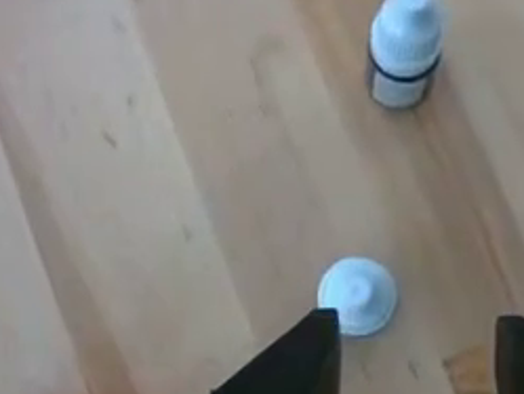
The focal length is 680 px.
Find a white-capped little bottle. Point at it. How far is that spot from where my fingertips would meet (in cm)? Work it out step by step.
Where the fingertips would meet: at (420, 341), depth ≈ 11.0 cm
White-capped little bottle: at (356, 293), depth ≈ 14.1 cm
Forward = object depth - fingertip depth = 14.1 - 11.0 = 3.1 cm
Right of the fingertips ≈ -1.0 cm
Down from the fingertips ≈ -0.4 cm
Distance = sqrt(forward^2 + right^2 + down^2) = sqrt(3.1^2 + (-1.0)^2 + (-0.4)^2) = 3.3 cm
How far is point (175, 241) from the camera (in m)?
0.186
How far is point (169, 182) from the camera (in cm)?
18.8
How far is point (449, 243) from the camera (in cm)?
18.8
